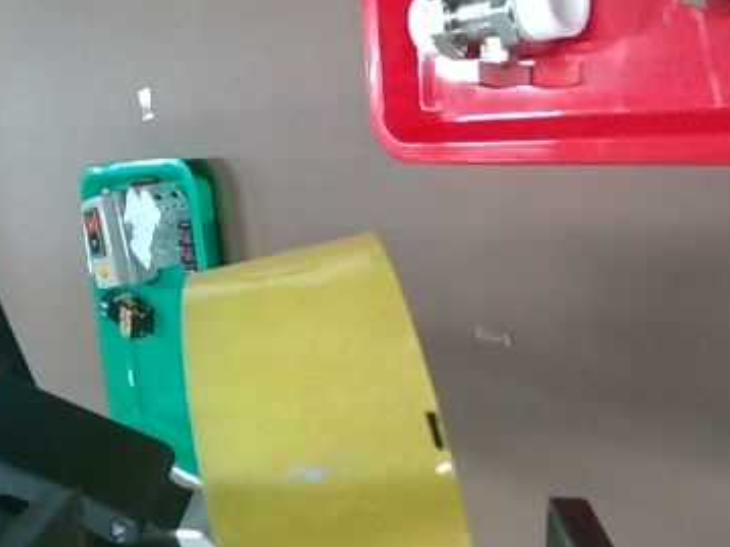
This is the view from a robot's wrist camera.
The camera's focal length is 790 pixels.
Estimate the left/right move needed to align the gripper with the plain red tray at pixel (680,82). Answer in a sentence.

Measured left/right from the fingertips, the plain red tray sits 6.6 inches right.

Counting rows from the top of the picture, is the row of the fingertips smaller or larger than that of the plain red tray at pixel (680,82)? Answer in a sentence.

The row number is larger for the fingertips.

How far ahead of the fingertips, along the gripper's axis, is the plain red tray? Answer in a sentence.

The forward distance from the fingertips along the approach axis to the plain red tray is 9.7 inches.

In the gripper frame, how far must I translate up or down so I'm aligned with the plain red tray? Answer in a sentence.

In the gripper frame, the plain red tray's up/down displacement from the approach line is 4.1 inches up.

